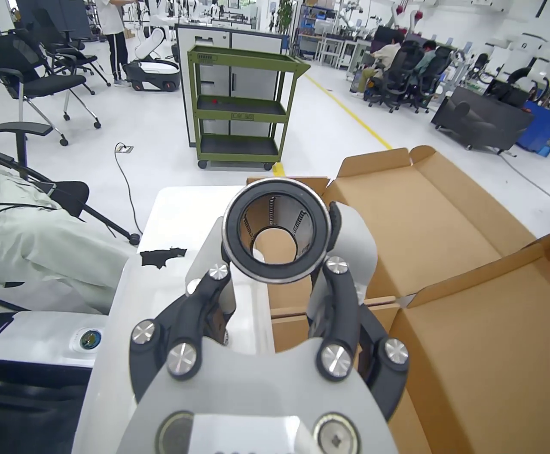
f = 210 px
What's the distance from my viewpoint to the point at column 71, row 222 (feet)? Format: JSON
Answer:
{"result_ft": 1.7}
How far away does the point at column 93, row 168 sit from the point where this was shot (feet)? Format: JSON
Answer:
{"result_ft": 5.0}
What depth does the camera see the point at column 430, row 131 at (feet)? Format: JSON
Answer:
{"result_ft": 9.4}
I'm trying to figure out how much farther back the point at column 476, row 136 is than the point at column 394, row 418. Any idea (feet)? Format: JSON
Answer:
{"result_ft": 6.9}
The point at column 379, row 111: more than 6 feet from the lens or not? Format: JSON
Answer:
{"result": true}
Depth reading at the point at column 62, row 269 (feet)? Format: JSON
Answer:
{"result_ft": 1.6}
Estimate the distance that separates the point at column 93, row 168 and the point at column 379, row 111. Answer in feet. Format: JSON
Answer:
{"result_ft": 12.2}
